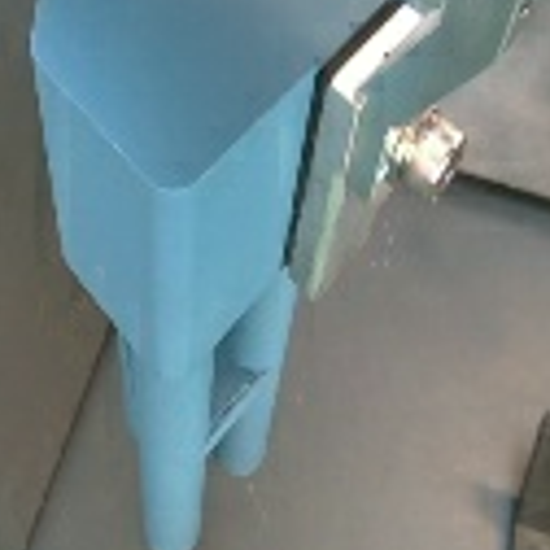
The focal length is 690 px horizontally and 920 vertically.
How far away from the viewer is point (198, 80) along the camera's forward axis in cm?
12.9

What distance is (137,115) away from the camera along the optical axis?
0.124m

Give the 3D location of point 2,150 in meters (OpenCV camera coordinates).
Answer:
(-0.128, -0.044, 0.305)

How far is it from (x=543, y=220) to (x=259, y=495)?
0.207m

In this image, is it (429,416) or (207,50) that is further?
(429,416)

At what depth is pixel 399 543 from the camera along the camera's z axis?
1.065 ft

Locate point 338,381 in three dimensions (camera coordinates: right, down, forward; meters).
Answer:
(0.031, 0.041, 0.356)

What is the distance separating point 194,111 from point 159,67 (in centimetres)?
1.1

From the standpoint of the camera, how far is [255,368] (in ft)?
0.721

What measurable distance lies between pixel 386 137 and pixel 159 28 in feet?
0.154

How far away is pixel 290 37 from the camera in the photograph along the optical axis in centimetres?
13.5

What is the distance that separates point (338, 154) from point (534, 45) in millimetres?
302

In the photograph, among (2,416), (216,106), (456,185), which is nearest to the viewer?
(216,106)

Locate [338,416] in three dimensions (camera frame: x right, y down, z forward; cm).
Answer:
(3.0, 5.3, 34.8)

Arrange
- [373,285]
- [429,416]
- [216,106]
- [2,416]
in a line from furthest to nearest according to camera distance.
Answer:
[373,285]
[429,416]
[2,416]
[216,106]

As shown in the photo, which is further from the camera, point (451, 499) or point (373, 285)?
point (373, 285)

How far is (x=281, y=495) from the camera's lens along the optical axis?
0.327 m

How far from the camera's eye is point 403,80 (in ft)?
0.424

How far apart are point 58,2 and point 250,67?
4.0 cm

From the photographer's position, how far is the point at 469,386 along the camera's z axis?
364mm

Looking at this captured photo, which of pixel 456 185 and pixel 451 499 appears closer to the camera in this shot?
pixel 451 499

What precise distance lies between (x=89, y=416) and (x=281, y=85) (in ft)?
0.771

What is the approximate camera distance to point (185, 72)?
0.129 metres
